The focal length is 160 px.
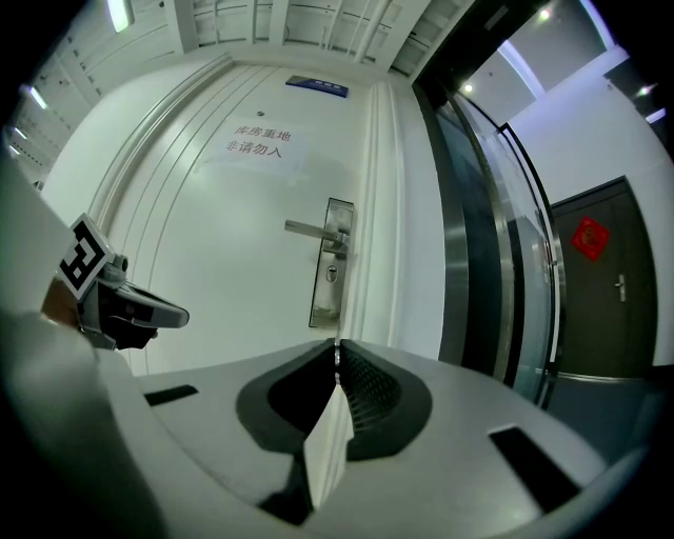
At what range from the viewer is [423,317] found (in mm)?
409

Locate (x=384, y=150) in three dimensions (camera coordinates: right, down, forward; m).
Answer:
(0.158, -0.389, 0.452)

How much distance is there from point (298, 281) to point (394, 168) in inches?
17.19

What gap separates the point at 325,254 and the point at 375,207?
18.6 centimetres

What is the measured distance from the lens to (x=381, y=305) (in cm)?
35.8

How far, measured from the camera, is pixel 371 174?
431 millimetres

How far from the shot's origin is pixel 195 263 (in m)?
0.310

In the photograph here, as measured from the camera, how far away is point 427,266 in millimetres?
437

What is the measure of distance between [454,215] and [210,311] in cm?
75.1

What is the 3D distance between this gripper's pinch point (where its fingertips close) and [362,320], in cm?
26.5

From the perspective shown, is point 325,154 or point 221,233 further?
point 325,154

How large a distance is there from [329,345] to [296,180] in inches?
17.18

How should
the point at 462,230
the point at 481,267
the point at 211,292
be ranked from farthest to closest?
the point at 462,230 > the point at 481,267 > the point at 211,292

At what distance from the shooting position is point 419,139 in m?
0.548

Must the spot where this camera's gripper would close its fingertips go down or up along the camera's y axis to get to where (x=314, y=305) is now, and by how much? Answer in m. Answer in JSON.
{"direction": "down", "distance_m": 0.038}

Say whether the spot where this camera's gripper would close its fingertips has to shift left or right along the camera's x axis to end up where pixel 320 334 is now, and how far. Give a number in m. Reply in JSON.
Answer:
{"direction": "left", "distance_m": 0.033}

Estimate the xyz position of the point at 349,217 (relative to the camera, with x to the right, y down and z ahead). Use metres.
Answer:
(0.031, -0.132, 0.418)

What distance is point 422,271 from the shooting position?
1.412 feet

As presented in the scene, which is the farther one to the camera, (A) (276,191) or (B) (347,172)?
(B) (347,172)

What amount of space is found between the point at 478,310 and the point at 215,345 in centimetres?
67.9

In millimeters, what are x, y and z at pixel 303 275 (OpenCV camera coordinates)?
(-80, 21, 373)

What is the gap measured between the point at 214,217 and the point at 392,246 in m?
0.458

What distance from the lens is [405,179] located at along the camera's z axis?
1.537 feet

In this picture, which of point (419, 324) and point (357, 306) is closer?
point (357, 306)

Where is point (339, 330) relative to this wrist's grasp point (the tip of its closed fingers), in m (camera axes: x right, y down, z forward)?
(0.012, 0.101, 0.262)

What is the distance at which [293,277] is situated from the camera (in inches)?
14.43

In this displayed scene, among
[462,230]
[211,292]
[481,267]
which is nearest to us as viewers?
[211,292]
